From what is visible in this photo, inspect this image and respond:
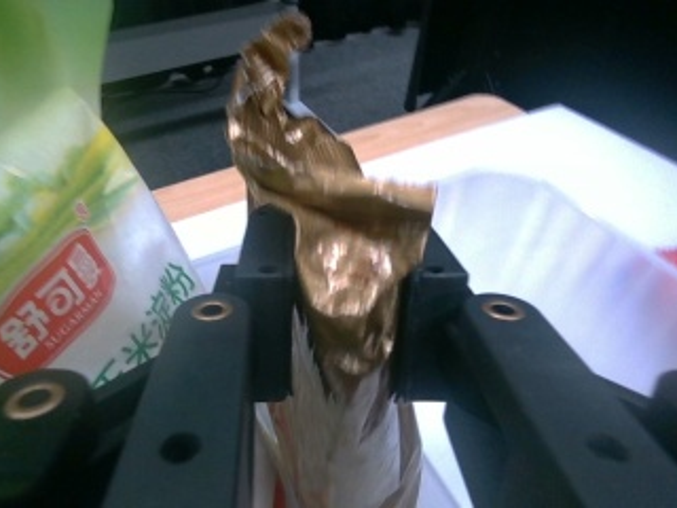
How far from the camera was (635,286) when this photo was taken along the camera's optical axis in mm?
190

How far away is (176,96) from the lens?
1884mm

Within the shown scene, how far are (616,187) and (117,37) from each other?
1524 millimetres

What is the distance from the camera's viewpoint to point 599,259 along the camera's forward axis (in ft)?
0.660

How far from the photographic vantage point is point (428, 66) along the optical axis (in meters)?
1.351

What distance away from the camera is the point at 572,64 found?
1.090m

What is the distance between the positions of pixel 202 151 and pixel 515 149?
137.5cm

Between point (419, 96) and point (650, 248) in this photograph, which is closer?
point (650, 248)

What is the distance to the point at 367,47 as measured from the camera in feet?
7.659

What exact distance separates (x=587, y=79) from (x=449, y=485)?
3.594ft

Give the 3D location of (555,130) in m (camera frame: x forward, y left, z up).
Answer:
(0.437, -0.198, 0.114)

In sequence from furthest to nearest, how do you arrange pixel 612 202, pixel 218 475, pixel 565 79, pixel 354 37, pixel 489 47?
pixel 354 37 > pixel 489 47 > pixel 565 79 > pixel 612 202 > pixel 218 475

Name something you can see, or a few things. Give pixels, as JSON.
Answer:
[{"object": "gold packet", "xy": [341, 255]}]

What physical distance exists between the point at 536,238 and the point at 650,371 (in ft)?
0.231

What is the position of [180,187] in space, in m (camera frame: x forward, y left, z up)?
(0.380, 0.134, 0.056)

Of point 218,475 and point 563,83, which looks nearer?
point 218,475

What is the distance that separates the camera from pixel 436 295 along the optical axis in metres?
0.083

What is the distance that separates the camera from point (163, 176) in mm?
1476
